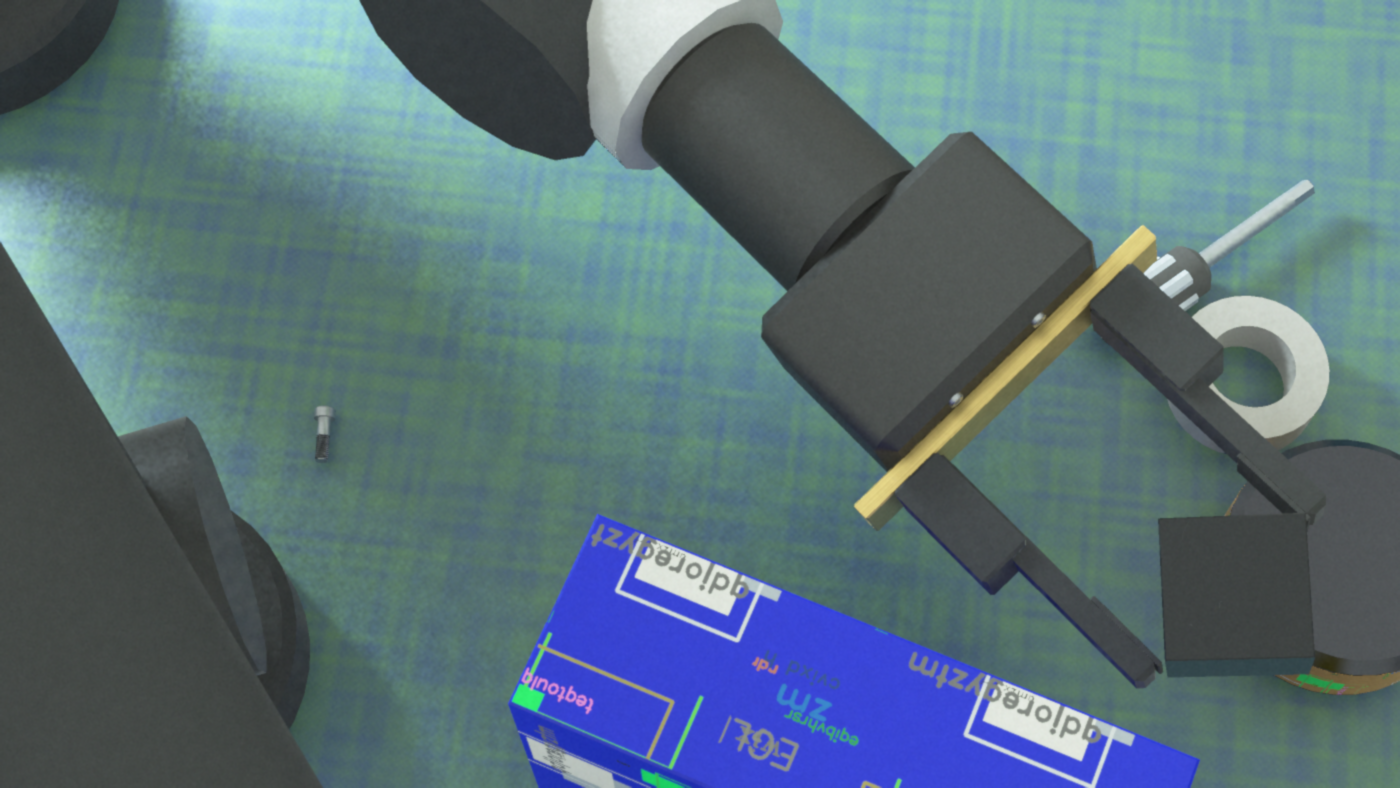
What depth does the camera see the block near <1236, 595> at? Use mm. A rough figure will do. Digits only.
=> 625
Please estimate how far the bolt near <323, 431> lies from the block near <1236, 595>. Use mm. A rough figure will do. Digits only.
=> 346
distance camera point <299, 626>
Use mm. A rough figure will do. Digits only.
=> 765
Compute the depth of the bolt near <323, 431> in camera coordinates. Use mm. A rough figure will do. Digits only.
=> 812
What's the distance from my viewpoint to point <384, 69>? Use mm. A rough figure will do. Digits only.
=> 876
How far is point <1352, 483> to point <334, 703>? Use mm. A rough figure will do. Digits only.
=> 362
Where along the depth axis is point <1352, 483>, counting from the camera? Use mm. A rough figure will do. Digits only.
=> 771
